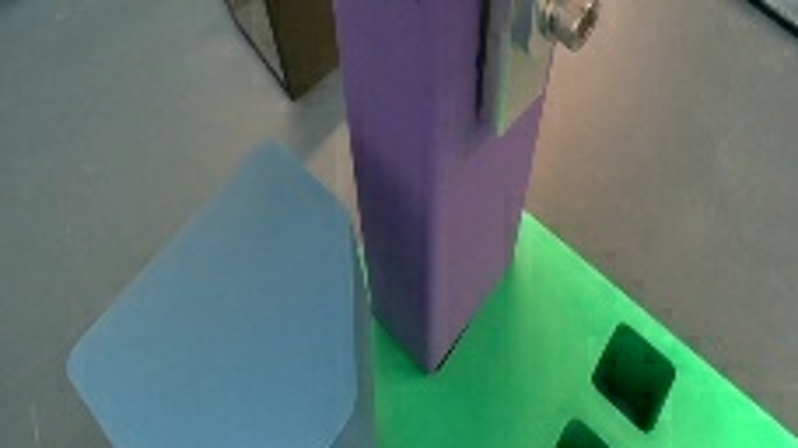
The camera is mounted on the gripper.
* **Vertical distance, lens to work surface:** 0.269 metres
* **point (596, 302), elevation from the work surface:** 0.049 metres
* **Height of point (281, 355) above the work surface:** 0.152 metres
